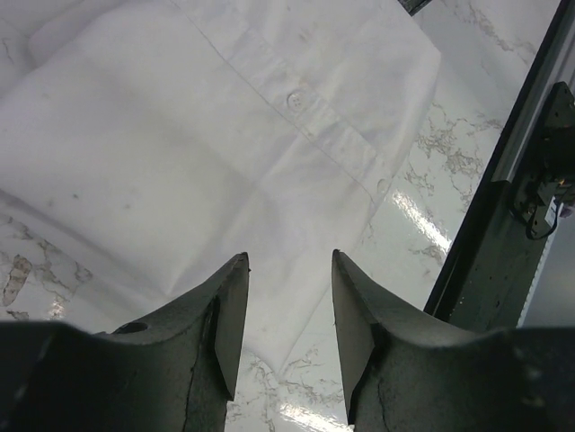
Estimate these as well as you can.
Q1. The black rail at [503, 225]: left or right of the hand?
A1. Right!

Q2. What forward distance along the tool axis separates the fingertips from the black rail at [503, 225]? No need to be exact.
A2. Around 17 cm to go.

